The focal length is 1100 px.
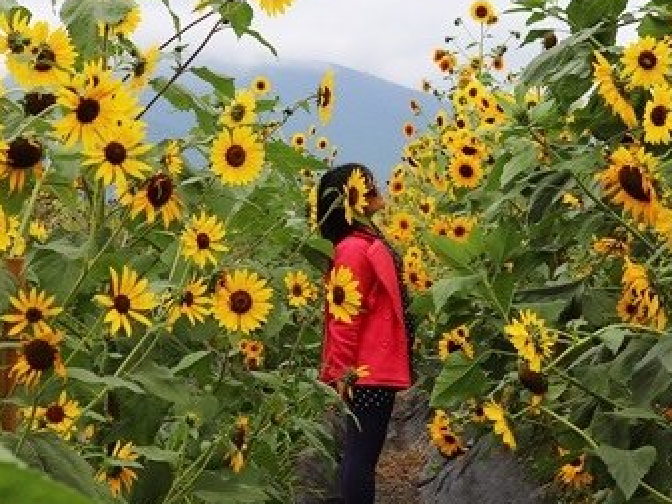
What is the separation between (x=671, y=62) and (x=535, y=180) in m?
0.93

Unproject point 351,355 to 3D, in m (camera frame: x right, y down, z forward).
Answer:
(0.07, 0.40, 4.40)

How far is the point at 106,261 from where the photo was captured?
2.33m

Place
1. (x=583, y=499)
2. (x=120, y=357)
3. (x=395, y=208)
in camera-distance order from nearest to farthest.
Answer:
1. (x=120, y=357)
2. (x=583, y=499)
3. (x=395, y=208)

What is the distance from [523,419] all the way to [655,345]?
164 cm

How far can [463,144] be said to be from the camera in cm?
522

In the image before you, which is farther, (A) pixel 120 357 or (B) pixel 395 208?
(B) pixel 395 208

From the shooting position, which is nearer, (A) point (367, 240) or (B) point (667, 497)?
(B) point (667, 497)

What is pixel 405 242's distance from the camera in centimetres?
663

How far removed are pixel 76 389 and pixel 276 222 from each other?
1.12 meters

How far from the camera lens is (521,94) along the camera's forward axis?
311 cm

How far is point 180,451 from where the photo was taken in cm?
308

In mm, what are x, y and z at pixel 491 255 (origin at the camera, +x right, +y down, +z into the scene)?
(434, 10, 3058)

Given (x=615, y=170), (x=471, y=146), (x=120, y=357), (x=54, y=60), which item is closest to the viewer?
(x=54, y=60)

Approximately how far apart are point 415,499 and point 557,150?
297 cm

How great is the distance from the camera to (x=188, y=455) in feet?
10.4

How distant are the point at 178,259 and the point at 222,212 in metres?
0.22

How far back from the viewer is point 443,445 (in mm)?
4211

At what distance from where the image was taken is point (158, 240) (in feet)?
8.78

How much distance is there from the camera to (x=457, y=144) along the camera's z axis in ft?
17.2

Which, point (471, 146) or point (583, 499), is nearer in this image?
point (583, 499)

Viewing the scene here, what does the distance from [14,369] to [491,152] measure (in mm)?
3369

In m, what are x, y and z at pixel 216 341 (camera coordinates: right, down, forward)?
(-0.37, 0.28, 3.55)
